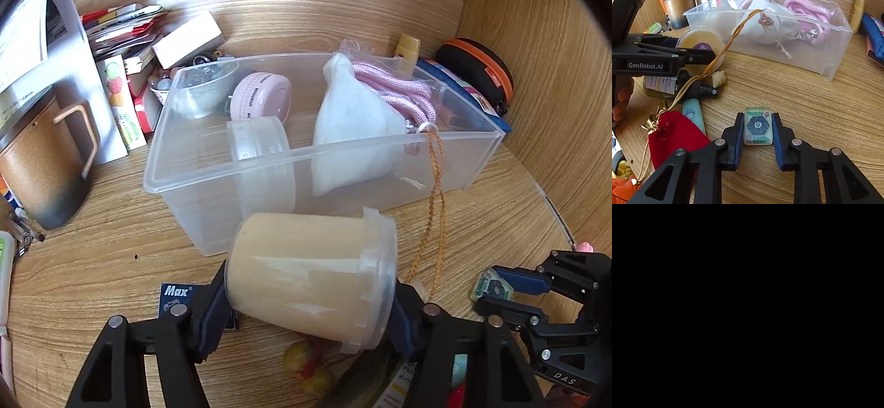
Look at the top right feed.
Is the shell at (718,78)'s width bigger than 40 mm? nope
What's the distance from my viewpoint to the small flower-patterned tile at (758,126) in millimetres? 113
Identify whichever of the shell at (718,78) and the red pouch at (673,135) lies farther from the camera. shell
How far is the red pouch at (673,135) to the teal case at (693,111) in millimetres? 35
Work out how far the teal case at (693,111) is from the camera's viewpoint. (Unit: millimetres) 126
